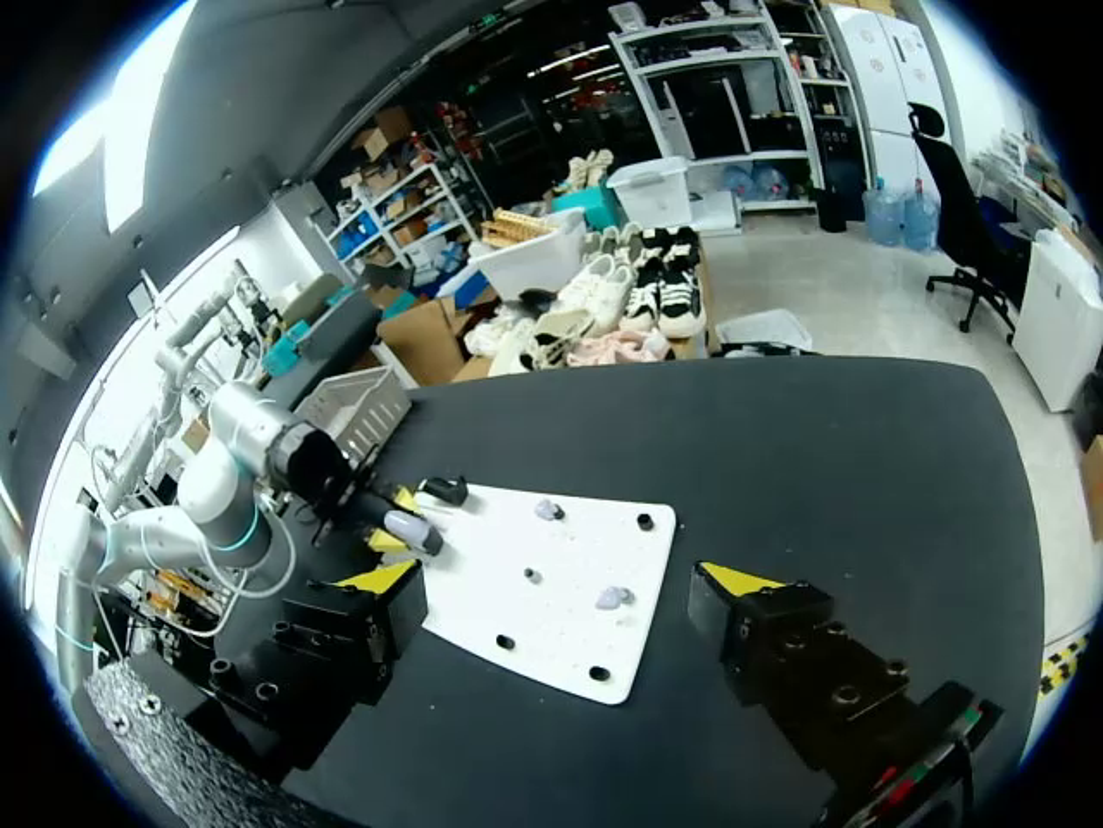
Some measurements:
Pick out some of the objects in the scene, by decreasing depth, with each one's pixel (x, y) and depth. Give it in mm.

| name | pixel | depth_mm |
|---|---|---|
| cardboard box | [412, 230] | 3275 |
| cardboard box | [421, 337] | 1609 |
| white plastic bin | [550, 261] | 1136 |
| white plastic bin | [652, 194] | 1082 |
| white sneaker | [578, 294] | 954 |
| white sneaker | [607, 304] | 920 |
| white sneaker | [555, 333] | 856 |
| black sneaker | [641, 311] | 845 |
| black sneaker | [681, 307] | 782 |
| gray plastic basket | [359, 411] | 494 |
| white board | [560, 592] | 265 |

